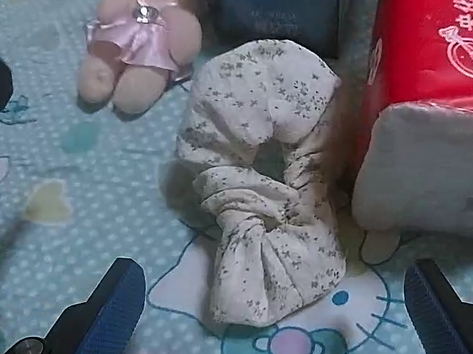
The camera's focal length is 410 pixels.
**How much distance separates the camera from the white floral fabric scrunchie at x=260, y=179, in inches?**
Its depth is about 6.0 in.

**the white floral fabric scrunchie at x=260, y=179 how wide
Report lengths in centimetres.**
Just about 5.5 cm.

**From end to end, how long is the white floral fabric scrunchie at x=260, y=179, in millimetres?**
I'd put the white floral fabric scrunchie at x=260, y=179 at 107 mm.

